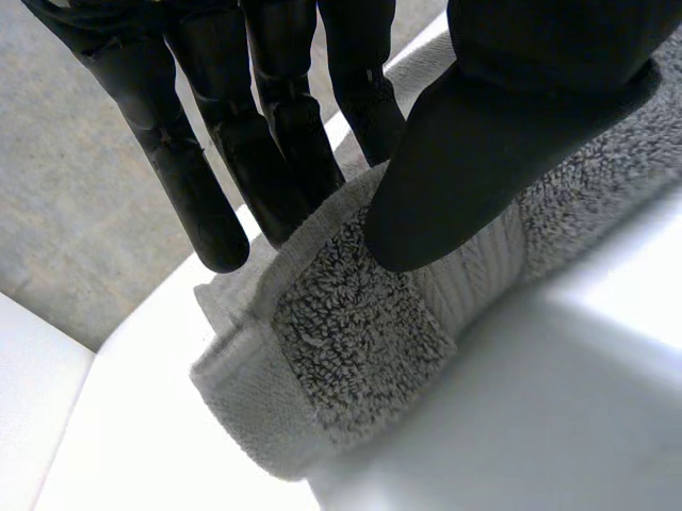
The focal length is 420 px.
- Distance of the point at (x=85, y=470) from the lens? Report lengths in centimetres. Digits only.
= 36.5
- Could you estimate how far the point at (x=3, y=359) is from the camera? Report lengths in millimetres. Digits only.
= 496
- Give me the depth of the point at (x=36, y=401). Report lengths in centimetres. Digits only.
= 48.4
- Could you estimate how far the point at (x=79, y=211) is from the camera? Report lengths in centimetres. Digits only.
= 59.8
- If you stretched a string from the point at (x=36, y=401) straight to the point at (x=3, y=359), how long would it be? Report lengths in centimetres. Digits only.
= 6.8
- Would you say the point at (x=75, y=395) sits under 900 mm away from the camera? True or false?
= true
